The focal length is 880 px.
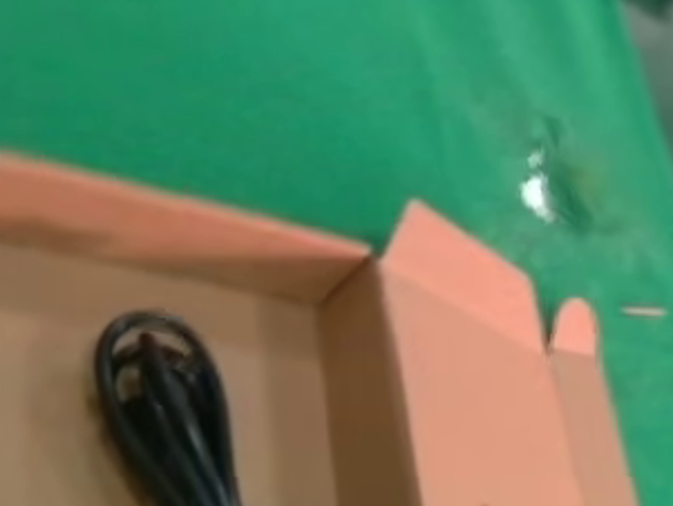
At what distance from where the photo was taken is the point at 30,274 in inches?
15.30

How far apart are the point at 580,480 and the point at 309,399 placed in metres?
0.188

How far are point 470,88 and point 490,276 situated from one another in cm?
19.7

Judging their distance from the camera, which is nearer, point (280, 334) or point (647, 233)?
point (280, 334)

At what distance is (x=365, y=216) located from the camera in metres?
0.527

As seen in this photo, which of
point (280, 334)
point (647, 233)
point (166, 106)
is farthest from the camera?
point (647, 233)

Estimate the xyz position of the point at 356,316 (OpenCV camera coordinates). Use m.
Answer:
(0.011, 0.032, 0.437)

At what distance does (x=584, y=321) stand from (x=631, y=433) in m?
0.082

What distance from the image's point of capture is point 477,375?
461mm

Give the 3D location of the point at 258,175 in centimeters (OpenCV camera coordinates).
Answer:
(-4.1, -4.2, 49.3)

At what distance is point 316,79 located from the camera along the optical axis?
0.564 m

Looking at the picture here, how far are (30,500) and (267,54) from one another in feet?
1.000

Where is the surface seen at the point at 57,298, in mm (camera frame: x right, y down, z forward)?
(-116, 20, 389)

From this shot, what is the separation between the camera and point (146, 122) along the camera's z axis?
468 mm

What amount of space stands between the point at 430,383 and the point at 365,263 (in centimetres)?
6.8

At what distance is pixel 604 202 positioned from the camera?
2.264 feet

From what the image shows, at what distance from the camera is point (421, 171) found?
57.7 cm

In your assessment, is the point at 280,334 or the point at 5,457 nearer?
the point at 5,457

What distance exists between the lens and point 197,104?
0.495 meters

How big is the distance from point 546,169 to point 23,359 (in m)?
0.424

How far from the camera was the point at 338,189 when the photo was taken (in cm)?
52.4

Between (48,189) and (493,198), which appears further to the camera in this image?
(493,198)

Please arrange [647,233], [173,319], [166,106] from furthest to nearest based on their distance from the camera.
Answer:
1. [647,233]
2. [166,106]
3. [173,319]
